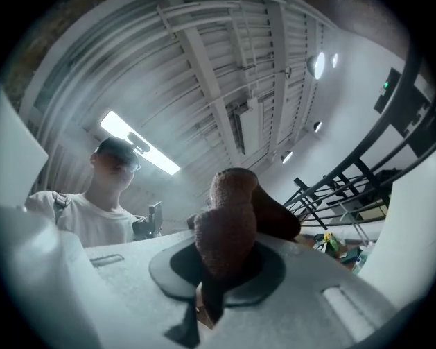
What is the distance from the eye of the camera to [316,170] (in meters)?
3.791

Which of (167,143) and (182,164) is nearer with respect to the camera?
(167,143)

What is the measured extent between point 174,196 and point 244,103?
2676 millimetres

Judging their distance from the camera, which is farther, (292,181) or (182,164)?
(292,181)

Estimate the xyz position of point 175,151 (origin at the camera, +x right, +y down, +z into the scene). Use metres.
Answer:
(-0.851, -0.460, 2.012)

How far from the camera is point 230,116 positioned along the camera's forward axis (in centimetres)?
210.8

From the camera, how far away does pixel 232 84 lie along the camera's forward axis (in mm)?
1585

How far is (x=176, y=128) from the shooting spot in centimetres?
168.8

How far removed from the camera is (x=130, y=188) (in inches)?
76.54

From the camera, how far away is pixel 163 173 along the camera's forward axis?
221.4 centimetres

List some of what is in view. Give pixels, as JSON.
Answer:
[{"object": "cloth", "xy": [229, 229]}]

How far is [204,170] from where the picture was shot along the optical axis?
9.782 ft

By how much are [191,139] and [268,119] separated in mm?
2490

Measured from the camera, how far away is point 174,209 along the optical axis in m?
3.586

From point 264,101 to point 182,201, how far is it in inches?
133.45

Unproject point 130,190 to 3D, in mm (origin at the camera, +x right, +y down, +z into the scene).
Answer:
(-1979, 375, 1980)

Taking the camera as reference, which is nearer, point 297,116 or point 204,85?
point 204,85

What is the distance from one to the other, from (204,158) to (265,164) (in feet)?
11.434
